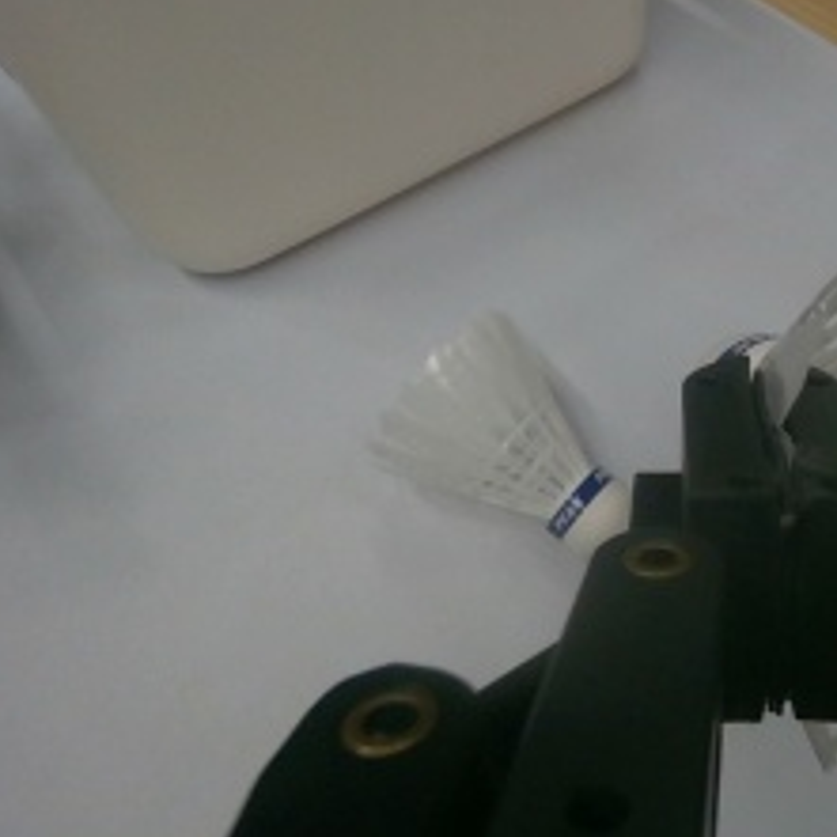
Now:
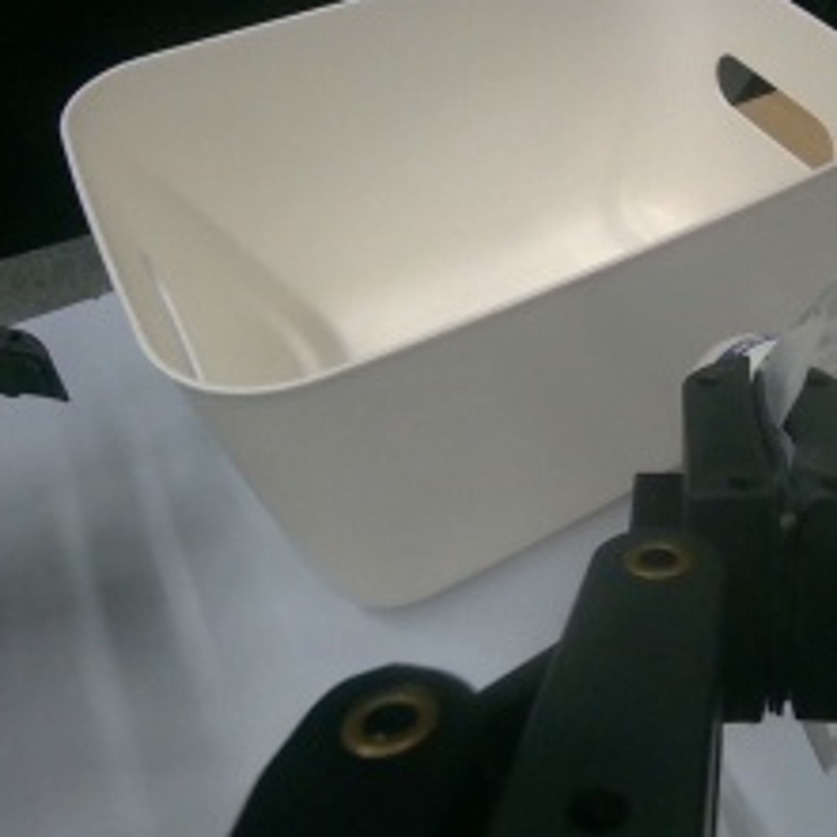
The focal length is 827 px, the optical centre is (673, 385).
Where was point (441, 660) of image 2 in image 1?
[279, 316]
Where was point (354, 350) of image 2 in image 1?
hidden
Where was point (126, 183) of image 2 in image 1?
out of view
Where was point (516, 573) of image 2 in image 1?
[349, 244]
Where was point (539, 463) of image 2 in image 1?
[340, 97]
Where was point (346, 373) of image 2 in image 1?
out of view
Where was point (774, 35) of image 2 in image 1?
out of view
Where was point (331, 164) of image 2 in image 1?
out of view
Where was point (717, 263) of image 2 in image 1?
out of view
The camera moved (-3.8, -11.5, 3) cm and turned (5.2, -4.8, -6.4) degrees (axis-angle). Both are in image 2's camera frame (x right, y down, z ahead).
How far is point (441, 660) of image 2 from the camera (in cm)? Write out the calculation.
Same point in image 1: (279, 316)
Lens distortion: small
Corrected for the turn = (279, 316) rotated by (-5.2, 4.8, 6.4) degrees = (368, 354)
Shift in y = 354 - 660 = -306 px
Pixels from centre = 354 - 385 = -31 px
Depth = (focal length * move down - pixels from centre * move ahead) / shift = (827 * (-11.5) - (-31) * 3) / (-306) = (-9510.5 - (-93)) / (-306) = -9417.5 / (-306) = 30.8 cm
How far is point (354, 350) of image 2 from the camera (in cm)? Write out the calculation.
Same point in image 1: hidden, so can't triangulate
Estimated depth ≈ 39.5 cm
